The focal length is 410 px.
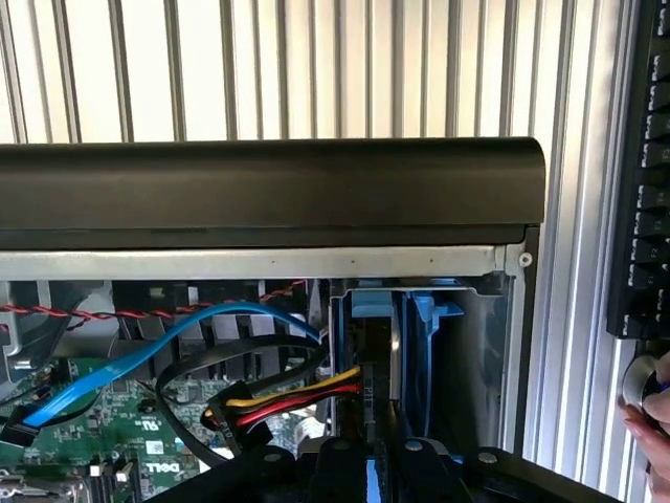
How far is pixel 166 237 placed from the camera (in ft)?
0.47

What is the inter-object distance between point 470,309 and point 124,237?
5.97 inches

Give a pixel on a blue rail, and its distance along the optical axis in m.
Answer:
(423,346), 0.192 m

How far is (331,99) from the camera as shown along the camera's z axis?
0.30 m

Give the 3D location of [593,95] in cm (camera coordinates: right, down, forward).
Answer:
(18.9, -11.7, 29.8)

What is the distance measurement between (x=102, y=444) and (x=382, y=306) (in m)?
0.29

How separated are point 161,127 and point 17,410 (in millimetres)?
202

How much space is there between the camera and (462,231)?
0.472 ft

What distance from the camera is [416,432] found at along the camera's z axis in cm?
20.0

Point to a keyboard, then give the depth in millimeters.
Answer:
[649, 158], 279 millimeters

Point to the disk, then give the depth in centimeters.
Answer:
[395, 362], 17.2 centimeters

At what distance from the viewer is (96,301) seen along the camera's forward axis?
21.9cm

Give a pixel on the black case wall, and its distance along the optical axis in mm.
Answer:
(272, 184), 141 mm

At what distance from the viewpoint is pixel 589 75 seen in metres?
0.30

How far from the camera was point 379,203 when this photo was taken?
0.14 m

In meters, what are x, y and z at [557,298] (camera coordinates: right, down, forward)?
(0.177, 0.033, 0.325)

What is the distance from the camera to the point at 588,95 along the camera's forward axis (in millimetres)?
298

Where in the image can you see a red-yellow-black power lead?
(305, 399)

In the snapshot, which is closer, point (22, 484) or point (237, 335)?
point (237, 335)

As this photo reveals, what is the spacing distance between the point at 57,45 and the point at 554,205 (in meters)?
0.39

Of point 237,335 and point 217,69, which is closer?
point 237,335

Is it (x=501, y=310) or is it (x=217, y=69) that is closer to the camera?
(x=501, y=310)
